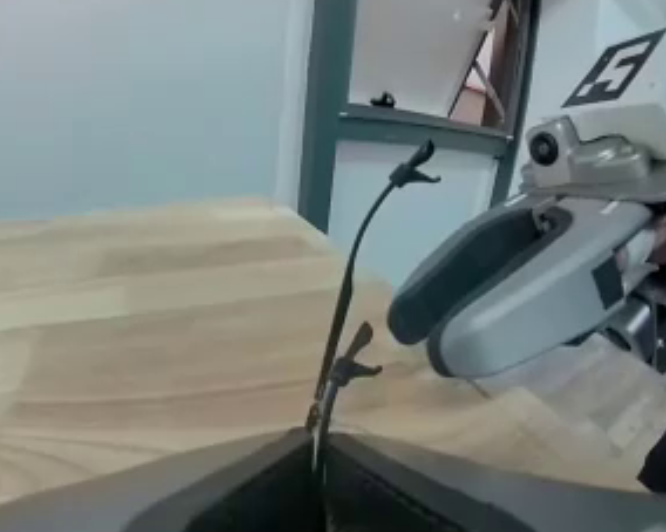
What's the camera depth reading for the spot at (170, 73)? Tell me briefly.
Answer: Its depth is about 790 millimeters.
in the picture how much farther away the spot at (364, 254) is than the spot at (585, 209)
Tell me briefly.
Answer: Roughly 1182 millimeters farther from the camera.
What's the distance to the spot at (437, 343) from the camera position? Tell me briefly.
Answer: That's 123 millimeters.
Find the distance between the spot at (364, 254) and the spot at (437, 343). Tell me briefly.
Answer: Looks like 1200 millimeters.
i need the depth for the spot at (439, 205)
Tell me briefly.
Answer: It's about 1408 millimeters away.
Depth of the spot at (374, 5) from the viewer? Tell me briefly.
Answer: The camera is 1052 millimeters from the spot at (374, 5).
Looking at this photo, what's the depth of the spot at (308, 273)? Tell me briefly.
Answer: About 380 millimeters from the camera.
